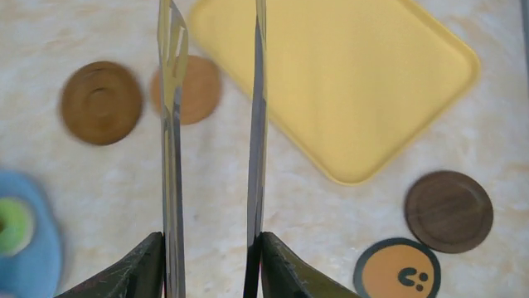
Does the yellow tray at (372, 68) come after or before the image centre in a left-to-right scan? Answer: after
Pushing the brown coaster at (448, 201) from its right side in the image, would it travel toward the edge or the middle of the photo? Answer: the middle
If a spotlight crossed the photo starting at the left edge, would it light the yellow tray at (372, 68) before or after lighting the centre? Answer: after
